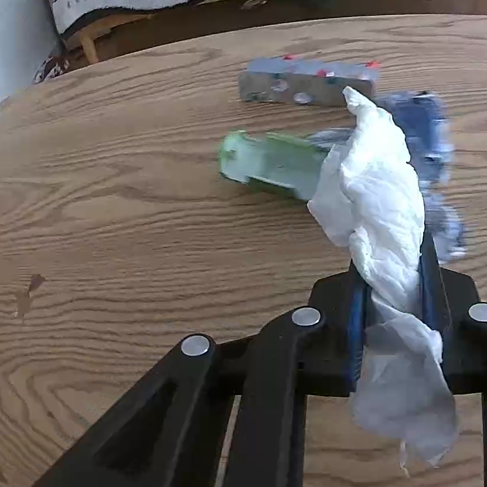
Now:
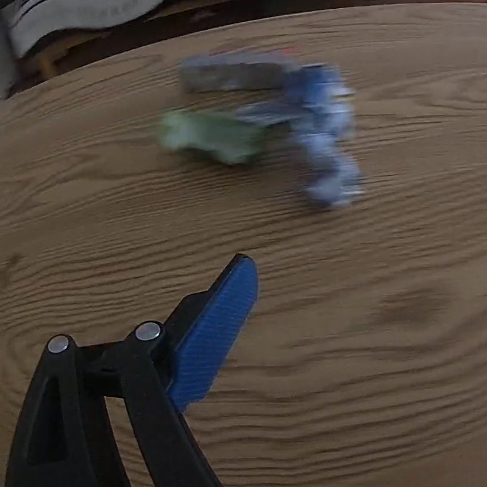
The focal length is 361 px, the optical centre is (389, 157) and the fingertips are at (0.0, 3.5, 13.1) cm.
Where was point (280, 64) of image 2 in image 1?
[365, 81]
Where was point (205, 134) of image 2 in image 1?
[279, 163]
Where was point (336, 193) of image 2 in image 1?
[445, 255]
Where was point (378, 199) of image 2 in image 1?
[482, 258]
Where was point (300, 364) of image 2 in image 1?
[380, 450]
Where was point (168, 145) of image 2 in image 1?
[230, 174]
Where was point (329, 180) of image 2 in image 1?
[439, 239]
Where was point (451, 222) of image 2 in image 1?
out of view
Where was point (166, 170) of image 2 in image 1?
[221, 199]
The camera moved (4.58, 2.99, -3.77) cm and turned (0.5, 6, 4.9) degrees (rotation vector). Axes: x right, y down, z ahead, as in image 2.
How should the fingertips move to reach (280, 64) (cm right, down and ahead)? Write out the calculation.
Match in image 1: (365, 81)
Lens distortion: too large to triangulate
Estimated depth ≈ 30.2 cm
Right of the camera ≈ -9.7 cm
Down from the camera ≈ -8.3 cm
Offset = (right, down, depth) − fingertips = (-9.7, -8.3, 30.2) − (0.0, 3.5, 13.1) = (-9.7, -11.8, 17.1) cm
Between the fingers? no
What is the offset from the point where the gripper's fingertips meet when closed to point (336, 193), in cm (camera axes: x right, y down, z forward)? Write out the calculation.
Match in image 1: (445, 255)
Lens distortion: small
Without the rotation = (445, 255) rotated by (-0.5, -6, -4.9) degrees = (415, 254)
Shift in x = 415 − 336 = 79 px
Pixels from centre = 415 − 389 = 26 px
Depth = (focal length × move right − pixels from centre × move ahead) ÷ shift = (361 × 4.58 − 26 × (-3.77)) ÷ 79 = (1653.38 − (-98.02)) ÷ 79 = 1751.4 ÷ 79 = 22.2 cm
Right of the camera = (x − centre x) × depth ÷ focal length = (336 − 389) × 22.2 ÷ 361 = -3.3 cm
Down from the camera = (y − centre y) × depth ÷ focal length = (193 − 157) × 22.2 ÷ 361 = 2.2 cm
Offset = (right, down, depth) − fingertips = (-3.3, 2.2, 22.2) − (0.0, 3.5, 13.1) = (-3.3, -1.3, 9.1) cm
Between the fingers? no
